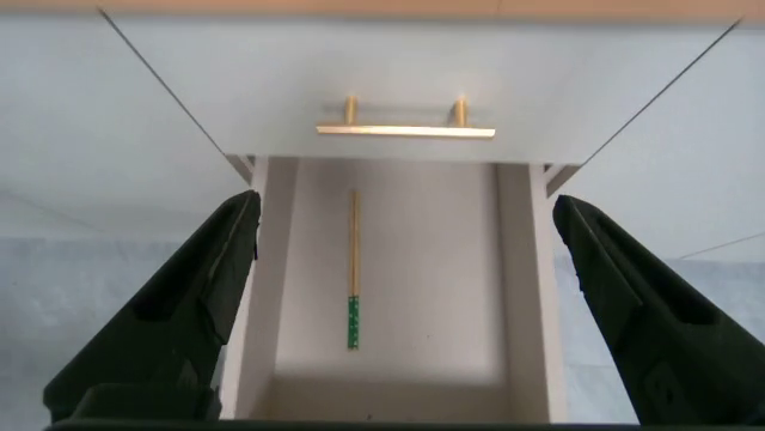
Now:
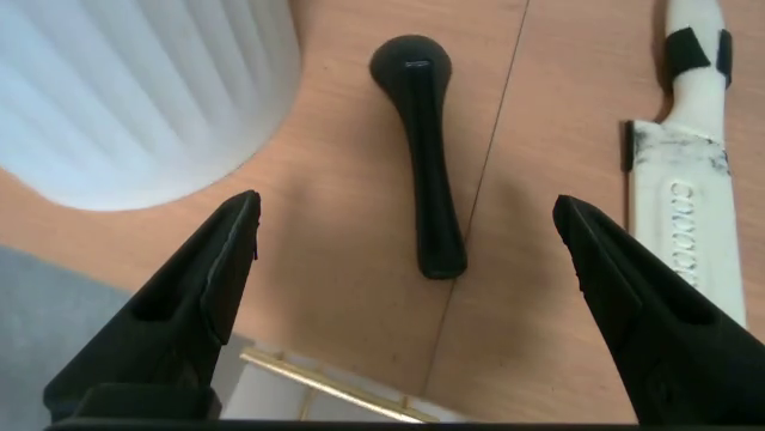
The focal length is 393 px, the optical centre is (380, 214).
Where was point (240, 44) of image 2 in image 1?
out of view
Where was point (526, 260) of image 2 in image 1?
out of view
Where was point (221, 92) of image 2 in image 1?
out of view
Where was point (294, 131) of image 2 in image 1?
out of view
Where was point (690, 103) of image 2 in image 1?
out of view
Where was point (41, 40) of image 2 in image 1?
out of view
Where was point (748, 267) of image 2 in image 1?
out of view
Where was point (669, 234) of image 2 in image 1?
out of view
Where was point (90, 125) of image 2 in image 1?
out of view
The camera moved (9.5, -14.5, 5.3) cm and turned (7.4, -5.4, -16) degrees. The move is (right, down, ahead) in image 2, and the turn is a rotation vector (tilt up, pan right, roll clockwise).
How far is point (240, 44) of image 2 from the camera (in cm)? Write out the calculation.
Match in image 1: out of view, so can't triangulate
Depth by eye ≈ 17.2 cm
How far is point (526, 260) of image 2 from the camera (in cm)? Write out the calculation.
Match in image 1: out of view, so can't triangulate
Depth by eye ≈ 20.4 cm
